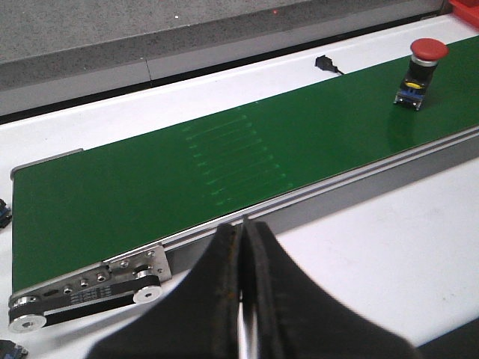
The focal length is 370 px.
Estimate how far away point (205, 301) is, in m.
0.073
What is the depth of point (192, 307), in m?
0.071
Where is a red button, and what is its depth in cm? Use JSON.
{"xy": [426, 48], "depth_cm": 39.1}
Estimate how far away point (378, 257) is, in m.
0.393
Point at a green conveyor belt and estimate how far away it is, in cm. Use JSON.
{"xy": [88, 206], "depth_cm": 36.9}
